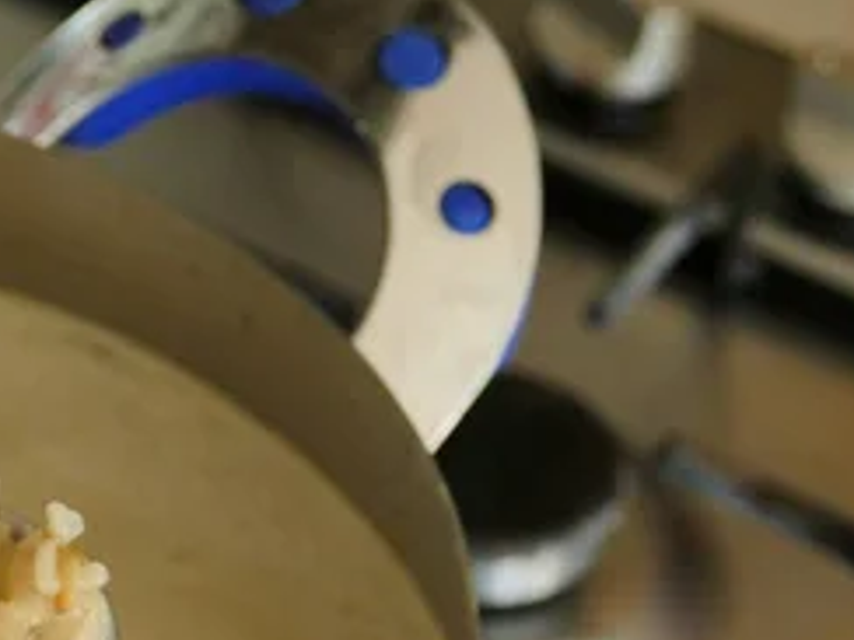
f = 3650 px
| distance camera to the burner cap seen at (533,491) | 68.4 cm |
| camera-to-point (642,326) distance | 74.7 cm |
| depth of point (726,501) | 70.0 cm |
